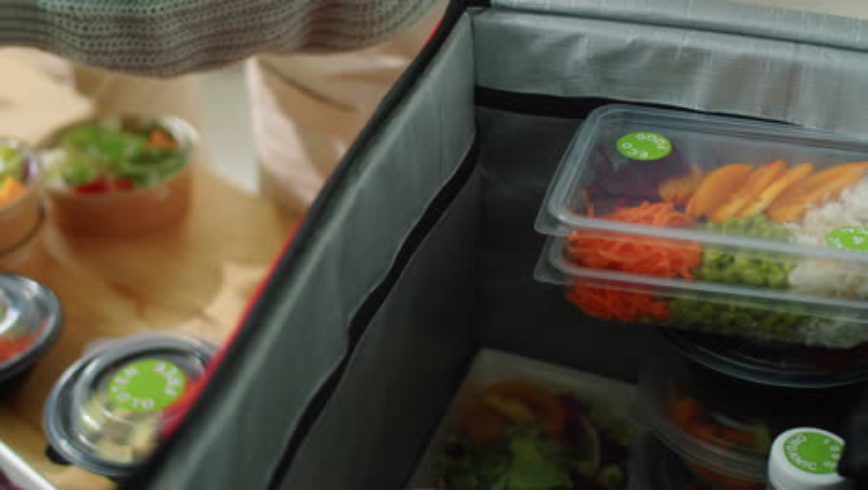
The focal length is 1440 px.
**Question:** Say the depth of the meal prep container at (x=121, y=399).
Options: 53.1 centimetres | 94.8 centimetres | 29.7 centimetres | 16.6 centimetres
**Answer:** 94.8 centimetres

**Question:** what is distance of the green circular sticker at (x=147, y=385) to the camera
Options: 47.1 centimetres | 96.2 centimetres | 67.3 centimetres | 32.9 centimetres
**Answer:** 96.2 centimetres

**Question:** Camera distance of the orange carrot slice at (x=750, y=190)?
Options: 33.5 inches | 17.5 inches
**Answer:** 33.5 inches

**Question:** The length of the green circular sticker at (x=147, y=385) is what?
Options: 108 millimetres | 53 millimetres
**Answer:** 53 millimetres

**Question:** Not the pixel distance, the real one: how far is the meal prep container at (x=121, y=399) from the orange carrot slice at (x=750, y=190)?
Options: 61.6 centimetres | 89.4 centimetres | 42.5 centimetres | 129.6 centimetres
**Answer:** 42.5 centimetres

